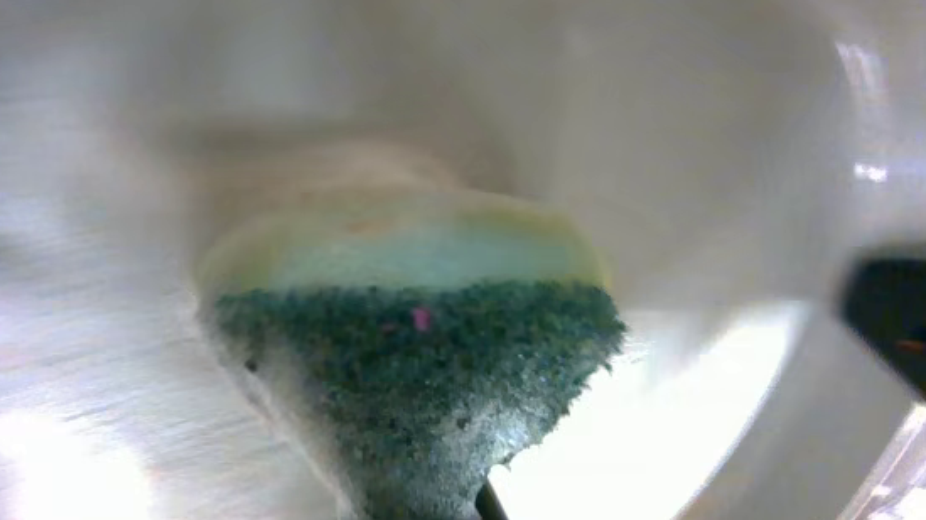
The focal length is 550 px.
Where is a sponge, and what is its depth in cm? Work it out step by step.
Position in the image: (409, 311)
Edges: (249, 225), (539, 440)
Size in the image = √((539 - 249)² + (440 - 225)²) = 361 px
True size ≈ 4.7 cm
Depth = focal length × true size / size in the image = 550 × 4.7 / 361 = 7.2 cm
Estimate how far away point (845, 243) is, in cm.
12.0
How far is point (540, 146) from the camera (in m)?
0.082
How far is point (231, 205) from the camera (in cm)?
6.9
